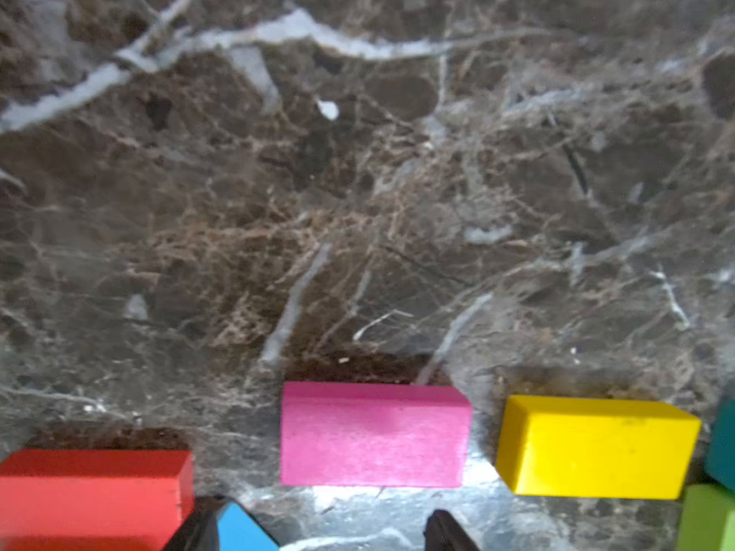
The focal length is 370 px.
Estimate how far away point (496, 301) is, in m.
0.12
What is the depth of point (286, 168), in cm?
11.2
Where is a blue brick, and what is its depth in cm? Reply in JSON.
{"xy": [247, 545], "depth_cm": 13.3}
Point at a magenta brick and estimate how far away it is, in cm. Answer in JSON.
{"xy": [382, 435], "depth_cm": 11.6}
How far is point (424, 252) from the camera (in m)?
0.12
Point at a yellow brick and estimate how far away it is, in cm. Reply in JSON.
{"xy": [576, 447], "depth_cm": 12.1}
